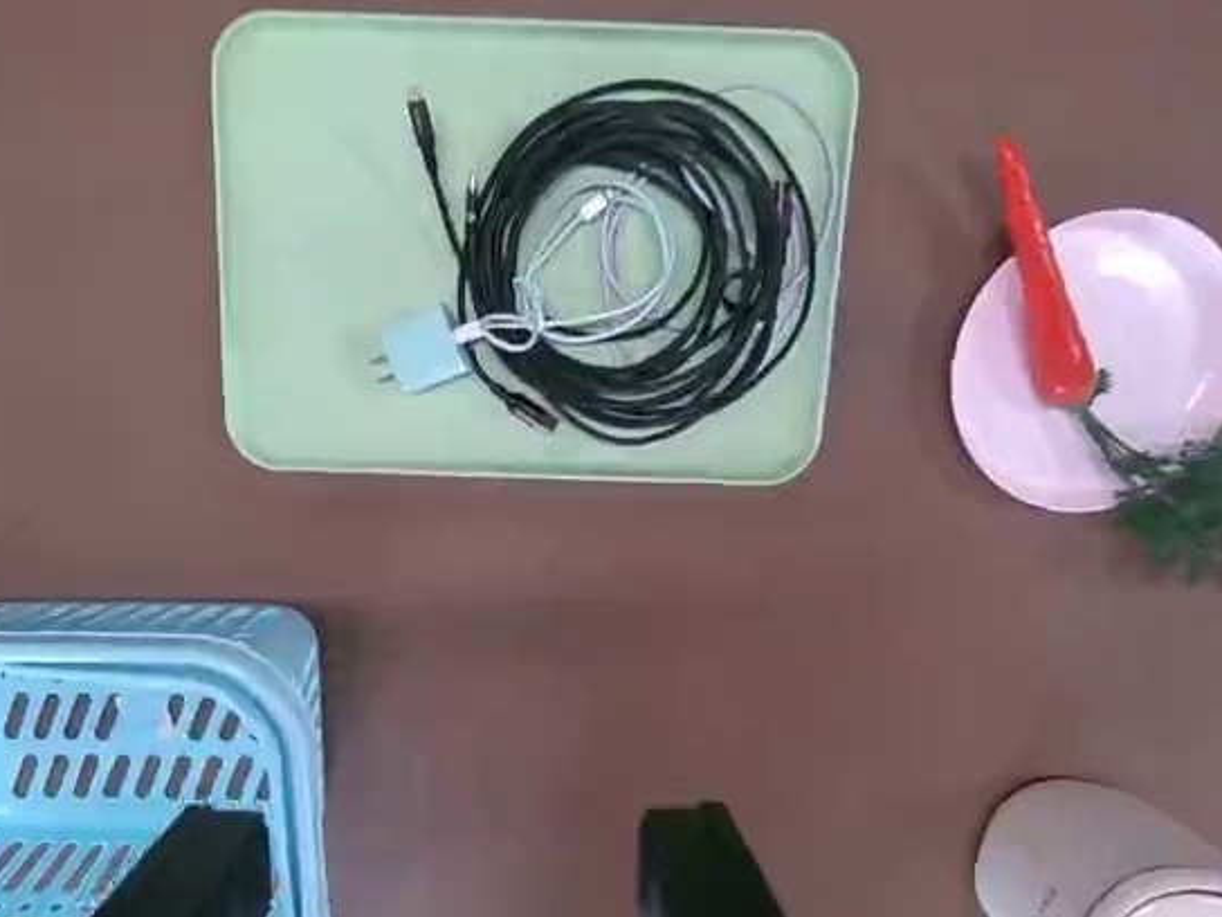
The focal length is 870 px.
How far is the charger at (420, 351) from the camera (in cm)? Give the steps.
Actual size ≈ 6.1 cm
Edge pixels: (386, 366), (475, 329)
Size in pixels = sqrt((475 - 386)^2 + (366 - 329)^2) = 96 px
Depth = focal length * actual size / size in pixels = 870 * 6.1 / 96 = 55.3 cm
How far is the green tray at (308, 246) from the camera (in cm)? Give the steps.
Actual size ≈ 37.9 cm
Edge pixels: (220, 239), (841, 259)
Size in pixels = sqrt((841 - 220)^2 + (259 - 239)^2) = 621 px
Depth = focal length * actual size / size in pixels = 870 * 37.9 / 621 = 53.1 cm
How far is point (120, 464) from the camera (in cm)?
56.2
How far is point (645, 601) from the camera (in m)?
0.584
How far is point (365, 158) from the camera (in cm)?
51.9
